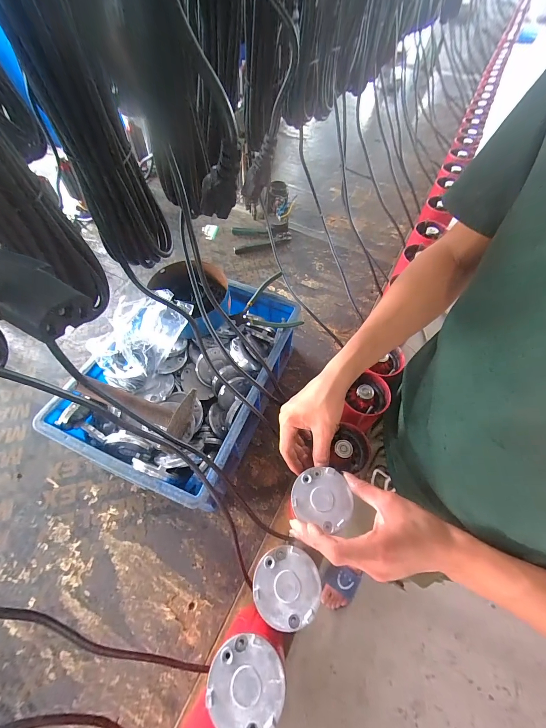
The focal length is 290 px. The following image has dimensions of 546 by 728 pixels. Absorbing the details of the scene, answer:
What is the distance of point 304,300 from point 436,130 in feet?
4.428

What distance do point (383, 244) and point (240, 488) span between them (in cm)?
83.9

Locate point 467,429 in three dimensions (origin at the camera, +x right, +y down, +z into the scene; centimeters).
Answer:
(19.2, 6.5, 28.2)

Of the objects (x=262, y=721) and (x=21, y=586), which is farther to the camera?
(x=21, y=586)

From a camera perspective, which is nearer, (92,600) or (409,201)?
(92,600)

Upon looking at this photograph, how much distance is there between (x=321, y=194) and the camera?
3.595ft

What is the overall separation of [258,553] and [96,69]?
23.69 inches

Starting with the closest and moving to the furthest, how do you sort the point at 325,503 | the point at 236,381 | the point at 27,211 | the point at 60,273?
the point at 27,211
the point at 60,273
the point at 325,503
the point at 236,381

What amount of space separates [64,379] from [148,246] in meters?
0.492

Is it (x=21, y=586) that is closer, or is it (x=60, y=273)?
(x=60, y=273)

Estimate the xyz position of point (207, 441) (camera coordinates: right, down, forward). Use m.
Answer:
(-0.111, 0.132, 0.485)

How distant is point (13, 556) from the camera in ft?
1.532

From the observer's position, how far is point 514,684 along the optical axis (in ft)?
3.283

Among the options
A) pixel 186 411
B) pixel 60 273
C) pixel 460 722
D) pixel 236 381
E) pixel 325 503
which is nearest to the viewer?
pixel 60 273

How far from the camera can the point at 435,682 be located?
100.1 centimetres

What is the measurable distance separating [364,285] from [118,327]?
64.6 cm

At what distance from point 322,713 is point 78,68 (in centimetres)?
157.3

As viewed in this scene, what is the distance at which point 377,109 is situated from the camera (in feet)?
5.158

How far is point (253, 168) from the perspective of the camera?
314 mm

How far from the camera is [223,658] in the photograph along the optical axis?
0.948ft

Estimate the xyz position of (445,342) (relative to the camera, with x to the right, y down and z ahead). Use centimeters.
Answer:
(19.2, -2.4, 31.8)

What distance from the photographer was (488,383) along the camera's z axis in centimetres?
26.6

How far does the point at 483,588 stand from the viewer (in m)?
0.280
